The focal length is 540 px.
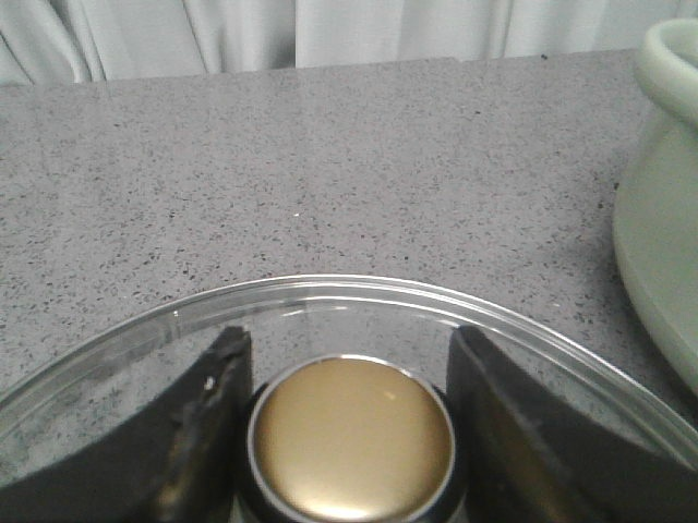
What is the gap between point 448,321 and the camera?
0.232m

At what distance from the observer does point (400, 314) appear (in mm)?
235

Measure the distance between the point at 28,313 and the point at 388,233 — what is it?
0.169 meters

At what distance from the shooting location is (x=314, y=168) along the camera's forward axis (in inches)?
12.98

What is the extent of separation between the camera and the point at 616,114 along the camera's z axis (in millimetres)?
387

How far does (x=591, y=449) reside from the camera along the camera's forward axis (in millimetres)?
70

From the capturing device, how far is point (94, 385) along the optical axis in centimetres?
20.5

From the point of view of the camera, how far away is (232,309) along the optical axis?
235mm

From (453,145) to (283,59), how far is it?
187 millimetres

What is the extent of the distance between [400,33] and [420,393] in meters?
0.403

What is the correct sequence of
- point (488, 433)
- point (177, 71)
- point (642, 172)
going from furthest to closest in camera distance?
1. point (177, 71)
2. point (642, 172)
3. point (488, 433)

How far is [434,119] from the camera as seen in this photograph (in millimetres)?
382

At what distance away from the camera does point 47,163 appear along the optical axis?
33.2cm

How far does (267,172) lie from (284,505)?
0.257m

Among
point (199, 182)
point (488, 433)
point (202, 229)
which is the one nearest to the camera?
point (488, 433)

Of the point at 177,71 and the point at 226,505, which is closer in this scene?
the point at 226,505

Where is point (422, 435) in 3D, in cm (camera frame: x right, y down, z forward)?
(1.3, 3.5, 9.7)

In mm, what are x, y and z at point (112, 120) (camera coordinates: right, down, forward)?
(-164, -83, 376)

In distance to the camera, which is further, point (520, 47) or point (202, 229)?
point (520, 47)

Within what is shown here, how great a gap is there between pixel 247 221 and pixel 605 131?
25.1 cm

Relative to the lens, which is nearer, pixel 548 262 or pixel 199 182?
pixel 548 262

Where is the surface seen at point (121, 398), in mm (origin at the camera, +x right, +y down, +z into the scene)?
(-84, 59, 201)

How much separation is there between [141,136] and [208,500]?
0.319m
